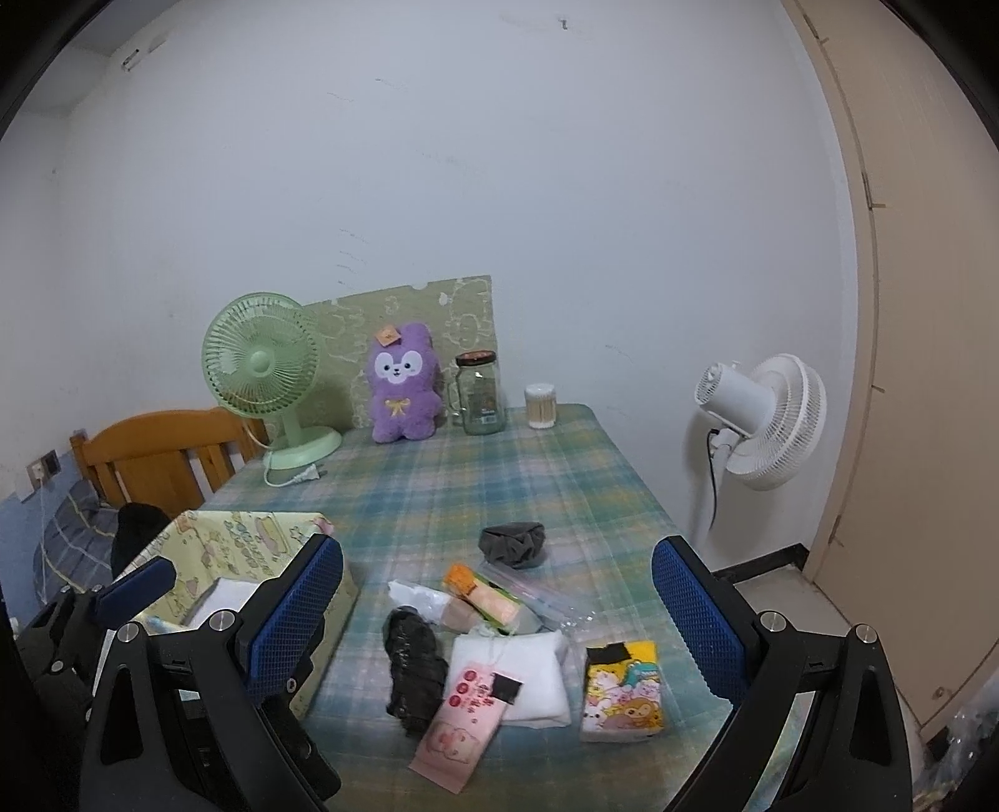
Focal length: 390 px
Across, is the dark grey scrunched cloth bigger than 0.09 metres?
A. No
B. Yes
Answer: A. No
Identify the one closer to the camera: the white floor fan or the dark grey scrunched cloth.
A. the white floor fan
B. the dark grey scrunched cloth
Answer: B. the dark grey scrunched cloth
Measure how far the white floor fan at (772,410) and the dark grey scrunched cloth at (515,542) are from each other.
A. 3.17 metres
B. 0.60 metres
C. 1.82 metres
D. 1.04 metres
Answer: B. 0.60 metres
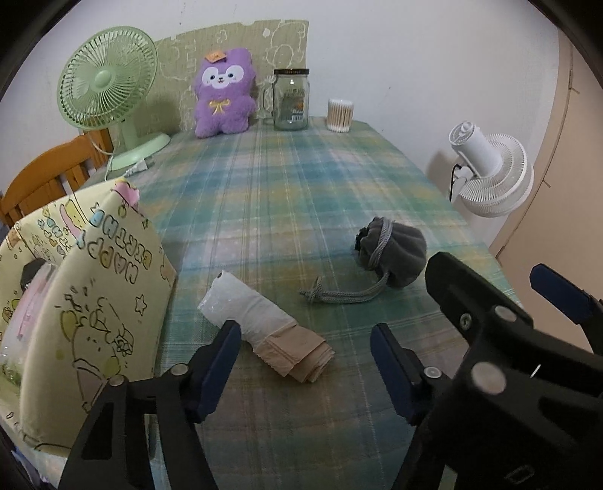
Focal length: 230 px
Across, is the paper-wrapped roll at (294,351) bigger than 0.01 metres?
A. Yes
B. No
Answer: A. Yes
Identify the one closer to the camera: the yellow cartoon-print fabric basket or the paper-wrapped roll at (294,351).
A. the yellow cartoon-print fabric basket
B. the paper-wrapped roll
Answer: A. the yellow cartoon-print fabric basket
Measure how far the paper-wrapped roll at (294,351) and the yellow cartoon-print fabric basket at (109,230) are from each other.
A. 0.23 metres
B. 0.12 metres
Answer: B. 0.12 metres
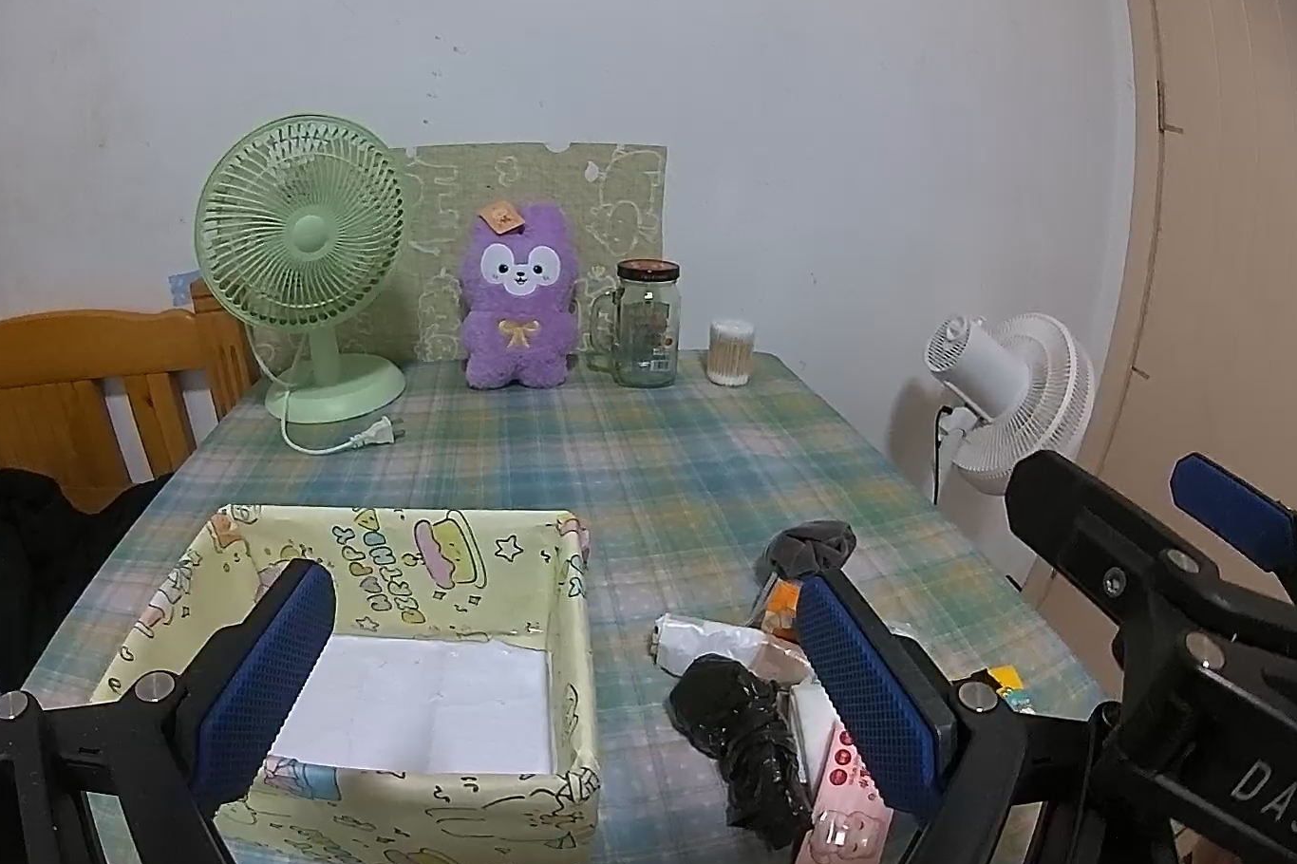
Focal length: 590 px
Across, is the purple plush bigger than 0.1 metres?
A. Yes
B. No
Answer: A. Yes
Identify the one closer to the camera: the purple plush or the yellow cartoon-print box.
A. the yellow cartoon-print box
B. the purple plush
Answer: A. the yellow cartoon-print box
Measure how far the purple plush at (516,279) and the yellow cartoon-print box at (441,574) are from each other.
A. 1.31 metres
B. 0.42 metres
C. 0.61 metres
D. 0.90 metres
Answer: B. 0.42 metres
